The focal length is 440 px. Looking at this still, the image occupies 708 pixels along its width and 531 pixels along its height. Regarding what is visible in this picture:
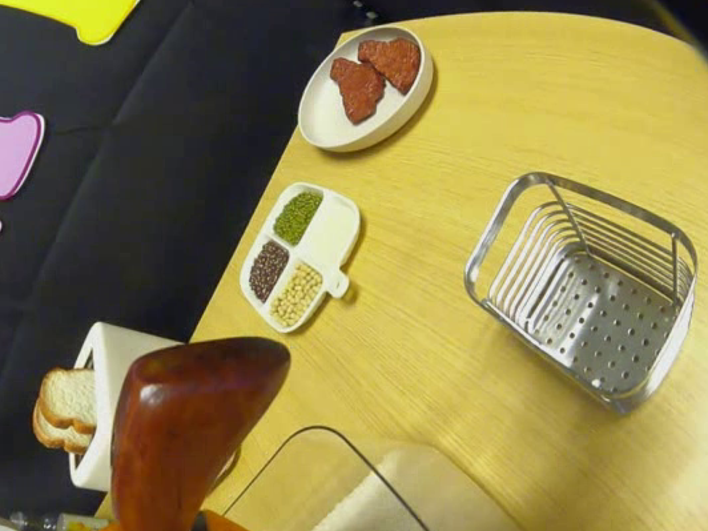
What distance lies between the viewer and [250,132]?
2.149 ft

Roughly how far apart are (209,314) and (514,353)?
44.7cm

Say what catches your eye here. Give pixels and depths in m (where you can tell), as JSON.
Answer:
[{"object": "rice container", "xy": [375, 530]}, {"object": "desk", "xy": [509, 397], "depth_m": 0.254}, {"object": "spoon", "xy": [182, 437], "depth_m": 0.074}]

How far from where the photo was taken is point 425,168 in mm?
383

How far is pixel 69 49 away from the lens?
461 millimetres

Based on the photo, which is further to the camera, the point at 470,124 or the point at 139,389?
the point at 470,124

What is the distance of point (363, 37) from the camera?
0.466 m

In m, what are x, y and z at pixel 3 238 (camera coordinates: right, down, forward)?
(-0.489, -0.064, 0.464)

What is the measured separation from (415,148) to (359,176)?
7.8 centimetres

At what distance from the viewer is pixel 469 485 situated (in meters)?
0.233

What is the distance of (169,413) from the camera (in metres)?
0.072

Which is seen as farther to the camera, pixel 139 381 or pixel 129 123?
pixel 129 123

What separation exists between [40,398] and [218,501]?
0.248 metres

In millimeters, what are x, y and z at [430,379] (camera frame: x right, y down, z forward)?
(61, 89, 304)

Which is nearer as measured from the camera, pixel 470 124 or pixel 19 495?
pixel 470 124

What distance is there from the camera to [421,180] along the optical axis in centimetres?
38.3

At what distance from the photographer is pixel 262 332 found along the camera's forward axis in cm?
47.2

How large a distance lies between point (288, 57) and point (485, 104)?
1.498 feet
